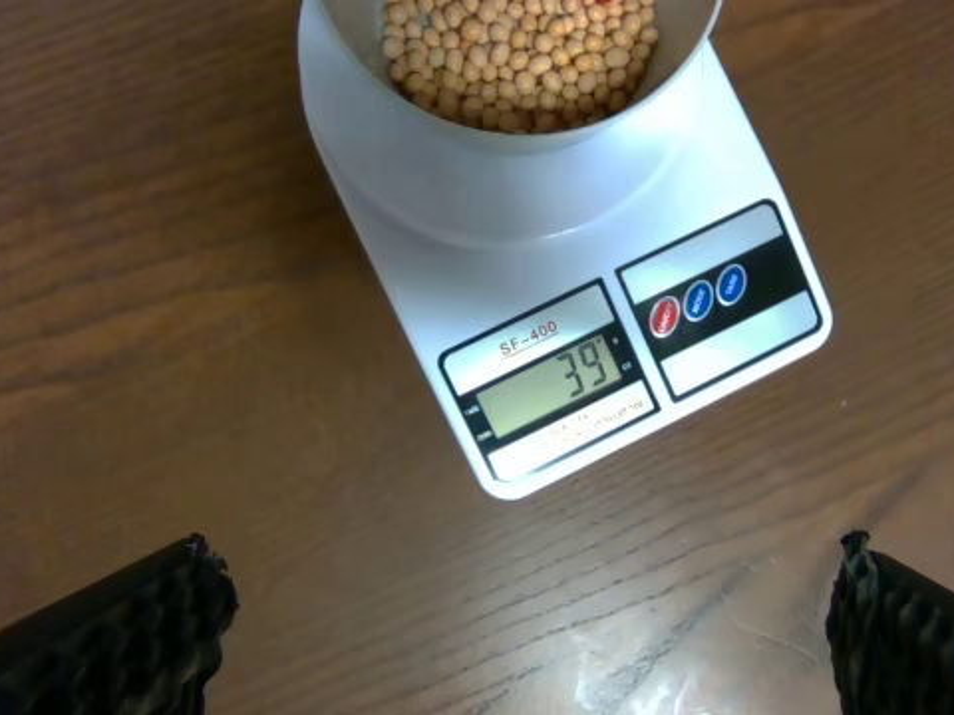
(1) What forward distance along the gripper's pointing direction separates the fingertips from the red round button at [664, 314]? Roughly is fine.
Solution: About 16 centimetres
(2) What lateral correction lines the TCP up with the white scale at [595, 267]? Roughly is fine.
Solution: 2 centimetres to the right
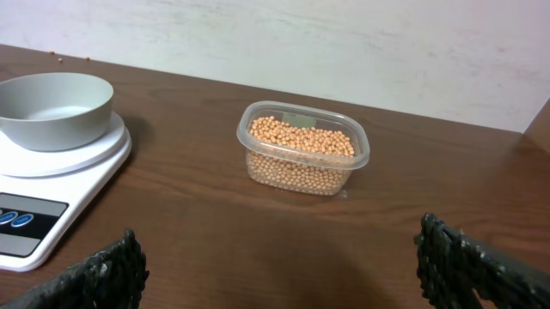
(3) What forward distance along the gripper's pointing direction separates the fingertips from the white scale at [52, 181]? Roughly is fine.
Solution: About 17 centimetres
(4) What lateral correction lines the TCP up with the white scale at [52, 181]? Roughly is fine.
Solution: 23 centimetres to the left
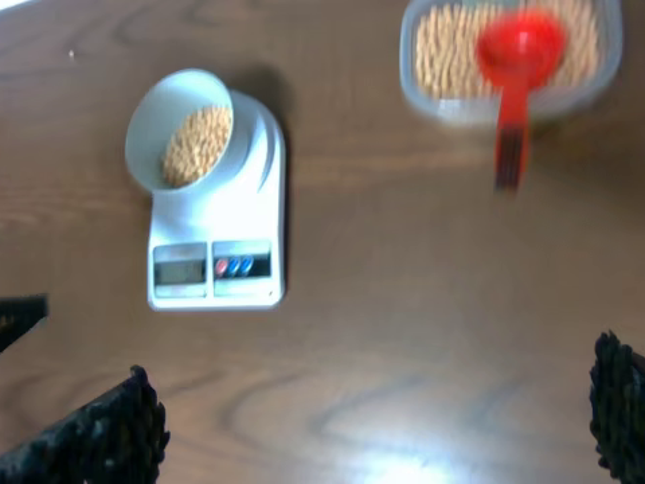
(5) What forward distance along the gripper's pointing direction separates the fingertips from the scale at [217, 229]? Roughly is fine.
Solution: About 33 centimetres
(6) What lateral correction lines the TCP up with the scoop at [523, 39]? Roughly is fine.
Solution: 13 centimetres to the right
